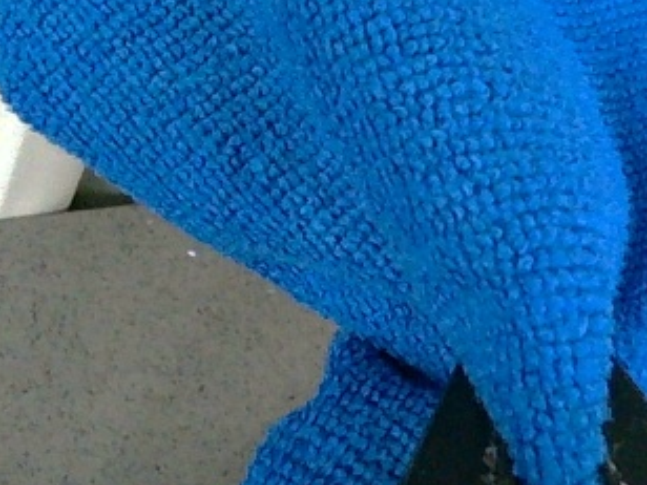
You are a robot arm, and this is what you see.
> Find the depth of the spot at pixel (540, 76). Answer in centimeters.
8.5
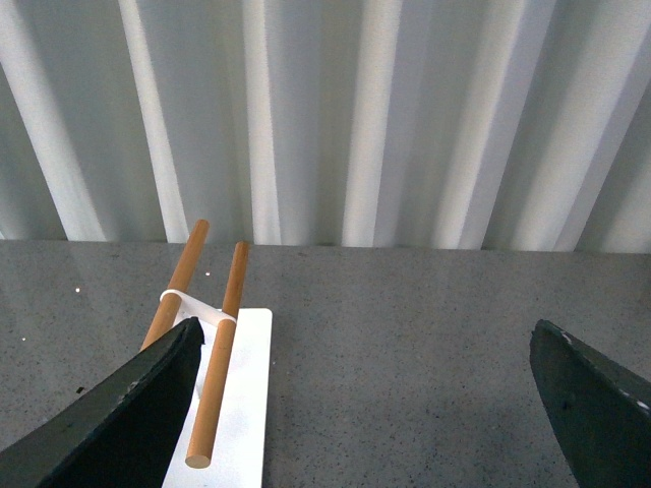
> Find the depth of the spot at pixel (65, 166). Answer in centimeters.
57.0
